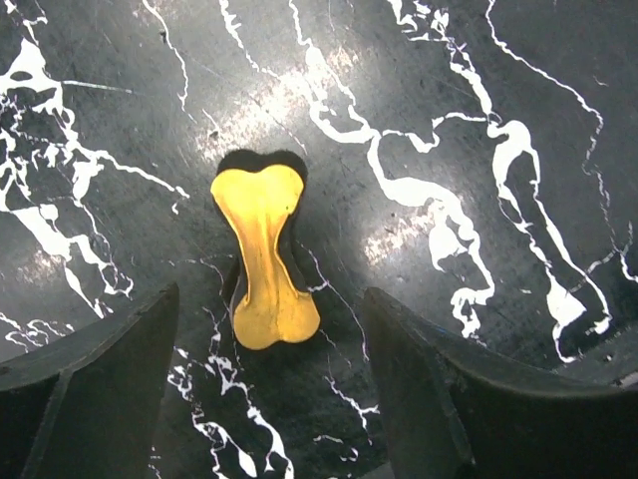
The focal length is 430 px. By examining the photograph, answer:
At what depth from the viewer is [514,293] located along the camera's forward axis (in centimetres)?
20.1

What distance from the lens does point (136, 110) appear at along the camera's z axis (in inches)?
7.04

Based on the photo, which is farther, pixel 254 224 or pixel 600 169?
pixel 600 169

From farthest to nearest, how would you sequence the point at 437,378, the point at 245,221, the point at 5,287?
the point at 5,287 → the point at 245,221 → the point at 437,378

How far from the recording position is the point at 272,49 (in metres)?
0.179

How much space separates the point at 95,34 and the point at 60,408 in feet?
0.549

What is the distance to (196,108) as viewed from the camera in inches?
7.11

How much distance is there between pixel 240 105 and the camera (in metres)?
0.182

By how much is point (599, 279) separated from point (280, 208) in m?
0.147

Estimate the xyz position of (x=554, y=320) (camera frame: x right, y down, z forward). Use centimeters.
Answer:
(10.5, 3.7, 20.4)

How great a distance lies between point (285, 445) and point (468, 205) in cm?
14.0

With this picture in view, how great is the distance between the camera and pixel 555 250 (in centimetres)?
20.0

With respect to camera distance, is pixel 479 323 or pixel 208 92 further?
pixel 479 323

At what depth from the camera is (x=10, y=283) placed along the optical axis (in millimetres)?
185

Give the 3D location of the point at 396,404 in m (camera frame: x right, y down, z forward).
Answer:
(0.019, 0.041, 0.110)

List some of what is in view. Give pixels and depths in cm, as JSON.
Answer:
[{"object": "yellow eraser", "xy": [263, 254], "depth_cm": 16.7}]

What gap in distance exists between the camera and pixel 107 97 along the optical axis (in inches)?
6.98

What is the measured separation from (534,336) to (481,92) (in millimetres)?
111
